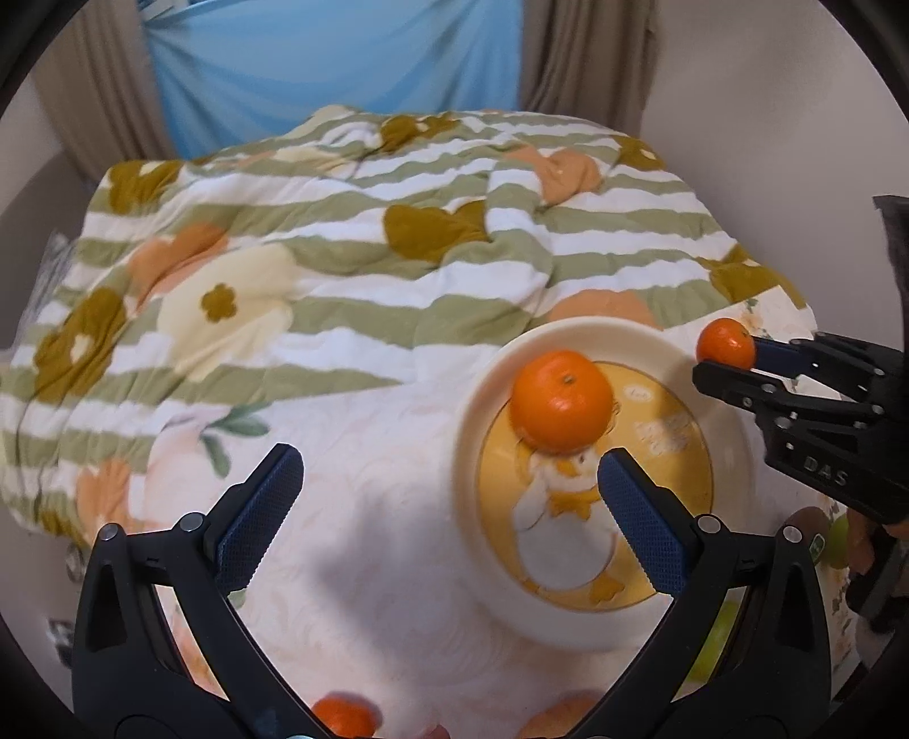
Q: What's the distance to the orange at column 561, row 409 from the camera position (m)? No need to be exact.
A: 0.17 metres.
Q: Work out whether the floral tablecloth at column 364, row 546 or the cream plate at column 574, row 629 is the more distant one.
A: The floral tablecloth.
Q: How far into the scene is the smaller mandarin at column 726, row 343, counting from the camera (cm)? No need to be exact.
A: 14 centimetres.
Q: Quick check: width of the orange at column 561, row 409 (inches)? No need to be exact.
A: 2 inches.
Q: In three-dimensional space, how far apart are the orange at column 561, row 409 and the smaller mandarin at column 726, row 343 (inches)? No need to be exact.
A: 4 inches.
